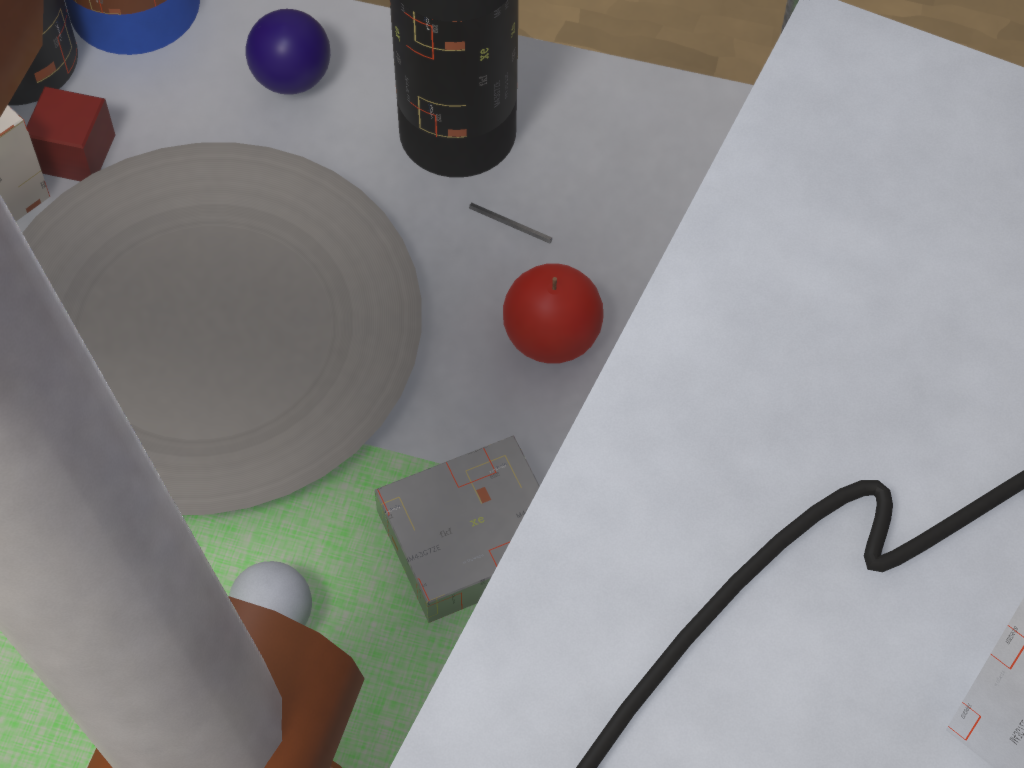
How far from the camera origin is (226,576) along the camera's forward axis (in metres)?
1.088

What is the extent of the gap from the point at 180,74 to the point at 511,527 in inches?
16.04

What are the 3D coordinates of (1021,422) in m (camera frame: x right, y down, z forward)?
(0.203, 0.015, 0.770)

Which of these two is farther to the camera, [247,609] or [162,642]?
[247,609]

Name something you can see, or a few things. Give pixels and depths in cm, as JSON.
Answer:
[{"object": "box", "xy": [457, 523], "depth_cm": 107.4}]

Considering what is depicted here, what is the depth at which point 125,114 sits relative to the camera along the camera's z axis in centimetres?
125.1

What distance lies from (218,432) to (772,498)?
466mm

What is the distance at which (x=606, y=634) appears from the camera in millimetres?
723

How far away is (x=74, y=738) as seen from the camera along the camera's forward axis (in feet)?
3.410

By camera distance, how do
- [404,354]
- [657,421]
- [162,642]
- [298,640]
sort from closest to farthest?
[162,642], [657,421], [298,640], [404,354]

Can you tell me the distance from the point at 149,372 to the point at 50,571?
0.544 meters

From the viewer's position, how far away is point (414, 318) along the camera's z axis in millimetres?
1155

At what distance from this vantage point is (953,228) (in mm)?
816

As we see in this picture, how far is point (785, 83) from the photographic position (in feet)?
2.803

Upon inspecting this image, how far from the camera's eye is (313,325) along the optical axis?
3.827 ft

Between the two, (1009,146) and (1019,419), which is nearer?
(1019,419)

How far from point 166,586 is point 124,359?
50.8 centimetres

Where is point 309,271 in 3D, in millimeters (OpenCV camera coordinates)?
(-125, -69, 1186)
